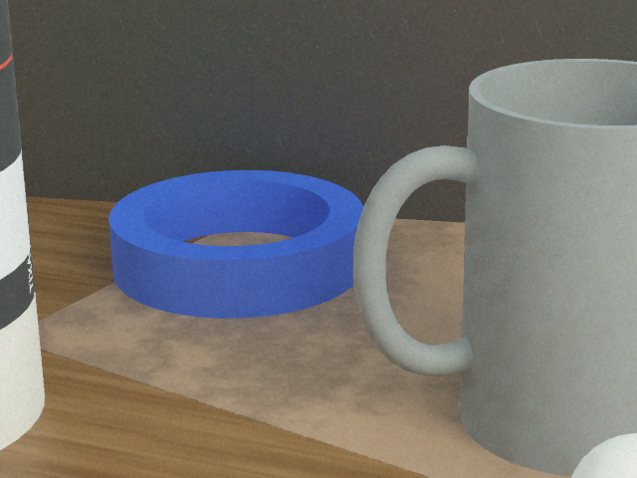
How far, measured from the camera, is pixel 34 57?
2.079 feet

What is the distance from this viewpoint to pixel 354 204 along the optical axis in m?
0.577

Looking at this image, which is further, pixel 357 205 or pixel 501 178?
pixel 357 205

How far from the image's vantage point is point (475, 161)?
1.357 feet

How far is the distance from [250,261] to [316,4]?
135 mm

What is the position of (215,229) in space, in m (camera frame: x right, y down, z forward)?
(-0.045, -0.004, 0.612)

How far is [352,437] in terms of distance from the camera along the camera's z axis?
0.447 metres

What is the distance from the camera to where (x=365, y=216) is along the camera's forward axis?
415 mm

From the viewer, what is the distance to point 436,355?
1.429ft

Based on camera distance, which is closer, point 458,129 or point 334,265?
point 334,265

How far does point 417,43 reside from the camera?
23.50 inches

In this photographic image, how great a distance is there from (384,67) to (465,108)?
3.9 centimetres

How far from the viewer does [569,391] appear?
0.413m

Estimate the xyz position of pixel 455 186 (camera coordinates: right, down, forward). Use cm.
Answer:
(6.0, -2.3, 61.7)

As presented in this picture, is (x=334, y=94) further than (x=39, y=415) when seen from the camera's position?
Yes

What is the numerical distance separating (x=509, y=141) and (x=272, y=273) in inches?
6.05

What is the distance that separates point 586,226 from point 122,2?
29.3cm

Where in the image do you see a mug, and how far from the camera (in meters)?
(530, 261), 0.404 meters
